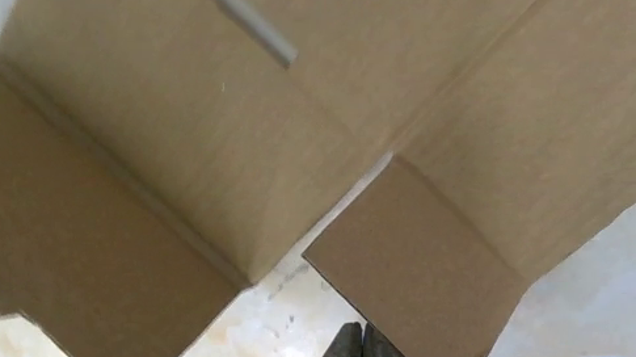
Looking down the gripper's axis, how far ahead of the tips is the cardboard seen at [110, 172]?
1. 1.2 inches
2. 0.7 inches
1.

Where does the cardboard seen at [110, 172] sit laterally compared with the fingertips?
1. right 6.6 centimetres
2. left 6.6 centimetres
2.

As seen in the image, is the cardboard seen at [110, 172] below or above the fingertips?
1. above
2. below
1.

